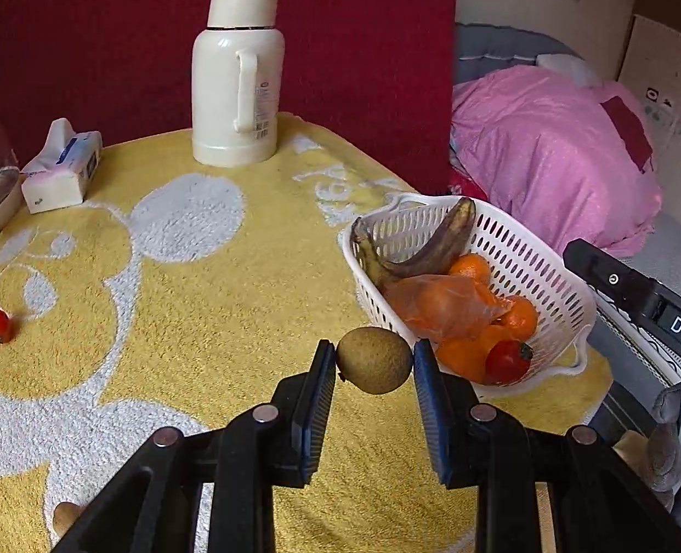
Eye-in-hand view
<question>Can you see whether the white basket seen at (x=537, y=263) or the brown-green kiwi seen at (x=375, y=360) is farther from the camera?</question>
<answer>The white basket.</answer>
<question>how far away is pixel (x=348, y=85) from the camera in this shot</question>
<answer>93.4 centimetres.</answer>
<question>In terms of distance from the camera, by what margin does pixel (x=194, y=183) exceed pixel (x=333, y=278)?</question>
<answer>7.8 centimetres.</answer>
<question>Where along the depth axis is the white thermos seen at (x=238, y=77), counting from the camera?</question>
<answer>33.3 centimetres.</answer>
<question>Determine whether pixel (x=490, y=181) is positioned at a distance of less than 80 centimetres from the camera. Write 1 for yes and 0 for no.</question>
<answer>0</answer>
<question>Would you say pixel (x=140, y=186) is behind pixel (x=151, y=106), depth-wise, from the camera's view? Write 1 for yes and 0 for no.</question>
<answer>0</answer>
